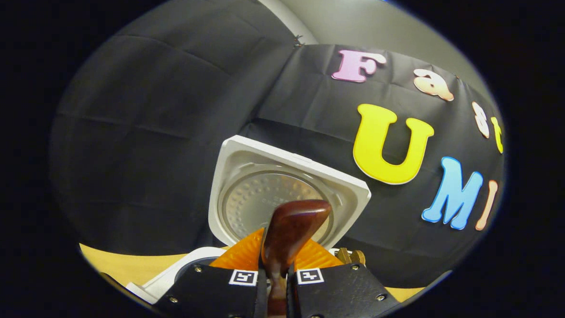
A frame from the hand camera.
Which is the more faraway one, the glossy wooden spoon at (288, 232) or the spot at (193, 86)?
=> spot at (193, 86)
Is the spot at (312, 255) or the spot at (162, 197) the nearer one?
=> spot at (312, 255)
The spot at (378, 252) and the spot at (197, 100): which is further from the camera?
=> spot at (197, 100)
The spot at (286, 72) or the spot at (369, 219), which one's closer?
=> spot at (369, 219)
